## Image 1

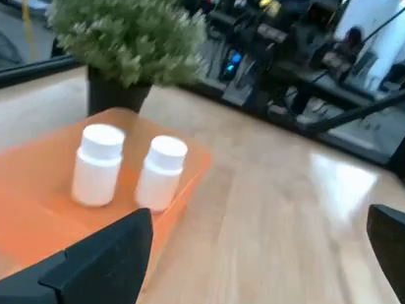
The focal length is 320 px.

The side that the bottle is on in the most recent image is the left.
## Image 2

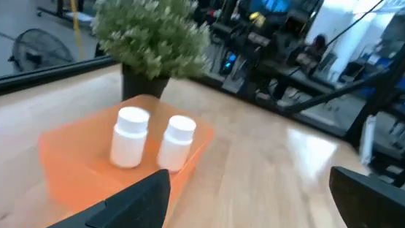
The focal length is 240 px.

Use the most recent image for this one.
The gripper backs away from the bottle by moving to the right.
